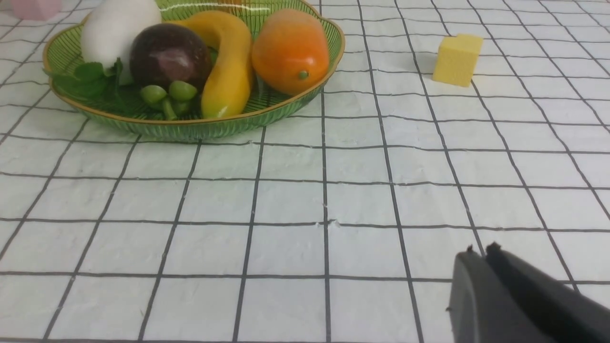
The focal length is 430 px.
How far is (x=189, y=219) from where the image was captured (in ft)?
0.927

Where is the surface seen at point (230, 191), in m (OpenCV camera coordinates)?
(-0.058, 0.009, 0.301)

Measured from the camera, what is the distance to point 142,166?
1.045 feet

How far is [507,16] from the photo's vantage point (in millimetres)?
533

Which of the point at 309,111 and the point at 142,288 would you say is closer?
the point at 142,288

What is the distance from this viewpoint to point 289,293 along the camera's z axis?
0.244 m

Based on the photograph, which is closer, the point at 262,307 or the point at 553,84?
the point at 262,307

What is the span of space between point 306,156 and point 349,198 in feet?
0.178

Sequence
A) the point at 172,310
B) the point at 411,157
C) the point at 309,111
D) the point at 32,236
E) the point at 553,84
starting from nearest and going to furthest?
the point at 172,310
the point at 32,236
the point at 411,157
the point at 309,111
the point at 553,84

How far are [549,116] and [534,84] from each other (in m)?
0.055

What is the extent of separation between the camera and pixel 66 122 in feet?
1.162

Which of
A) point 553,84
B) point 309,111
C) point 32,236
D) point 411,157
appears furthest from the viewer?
point 553,84

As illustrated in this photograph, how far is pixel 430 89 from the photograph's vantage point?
16.01 inches

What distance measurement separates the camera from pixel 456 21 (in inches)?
20.41

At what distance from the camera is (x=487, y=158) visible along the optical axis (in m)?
0.335

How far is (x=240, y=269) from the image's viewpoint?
10.04 inches

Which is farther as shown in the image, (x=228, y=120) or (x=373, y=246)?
(x=228, y=120)

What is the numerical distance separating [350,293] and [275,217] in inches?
2.88

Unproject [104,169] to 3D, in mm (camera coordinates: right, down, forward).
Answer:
(-152, -7, 315)

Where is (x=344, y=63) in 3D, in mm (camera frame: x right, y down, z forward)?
(31, -118, 441)

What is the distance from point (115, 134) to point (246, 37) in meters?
0.142

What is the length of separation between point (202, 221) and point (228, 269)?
0.141 feet

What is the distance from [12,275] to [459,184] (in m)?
0.290
